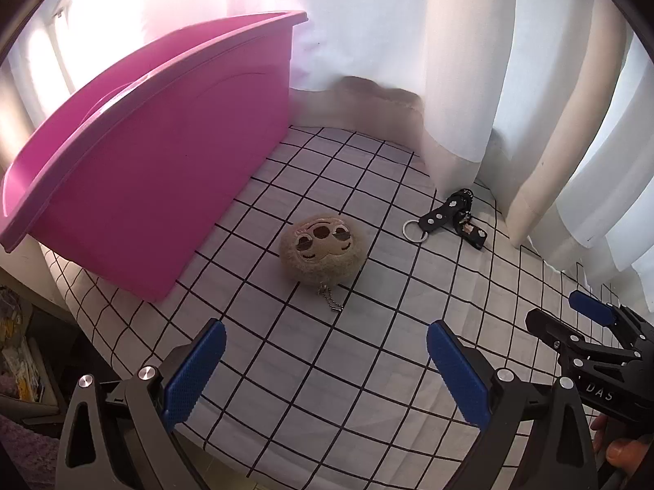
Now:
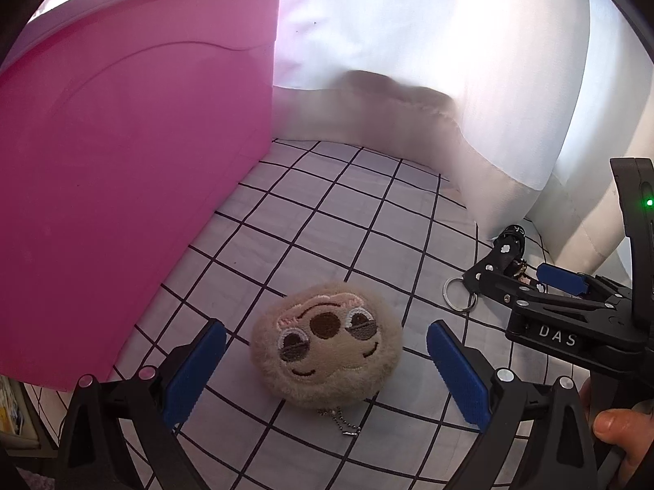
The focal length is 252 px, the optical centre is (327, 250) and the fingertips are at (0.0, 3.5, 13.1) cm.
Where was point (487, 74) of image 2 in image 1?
[437, 82]
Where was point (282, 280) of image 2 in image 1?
[297, 217]
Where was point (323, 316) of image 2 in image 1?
[320, 228]
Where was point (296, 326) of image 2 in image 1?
[305, 233]
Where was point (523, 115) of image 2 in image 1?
[458, 111]
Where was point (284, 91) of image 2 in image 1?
[297, 92]
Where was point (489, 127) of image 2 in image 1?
[437, 119]
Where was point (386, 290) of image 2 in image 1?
[363, 225]
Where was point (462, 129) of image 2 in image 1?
[424, 119]
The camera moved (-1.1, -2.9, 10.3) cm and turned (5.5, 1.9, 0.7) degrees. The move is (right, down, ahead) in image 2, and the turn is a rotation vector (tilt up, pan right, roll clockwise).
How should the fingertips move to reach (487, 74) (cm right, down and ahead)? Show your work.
Same point in image 1: (437, 82)
Lens distortion: too large to triangulate
Depth ≈ 12.3 cm
Right of the camera ≈ 11.9 cm
Down from the camera ≈ -13.1 cm
From the fingertips = (right, down, depth) - fingertips = (11.9, -13.1, 12.3) - (0.0, 3.5, 13.1) = (11.9, -16.6, -0.8) cm
Would closing now pinch that exact spot? no
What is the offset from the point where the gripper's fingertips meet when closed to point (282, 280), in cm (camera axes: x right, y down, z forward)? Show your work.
Same point in image 1: (297, 217)
Lens distortion: small
Without the rotation = (297, 217) rotated by (-5.5, -1.9, -0.7) degrees = (288, 242)
Parallax in y = 242 - 280 = -38 px
Pixels from centre = 242 - 250 = -8 px
Depth = (focal length * move down - pixels from centre * move ahead) / parallax = (252 * (-2.9) - (-8) * 10.3) / (-38) = (-730.8 - (-82.4)) / (-38) = -648.4 / (-38) = 17.1 cm
Right of the camera = (x - centre x) * depth / focal length = (282 - 327) * 17.1 / 252 = -3.1 cm
Down from the camera = (y - centre y) * depth / focal length = (280 - 250) * 17.1 / 252 = 2.0 cm
From the fingertips = (right, down, depth) - fingertips = (-3.1, 2.0, 17.1) - (0.0, 3.5, 13.1) = (-3.1, -1.5, 4.0) cm
Would closing now pinch that exact spot? no
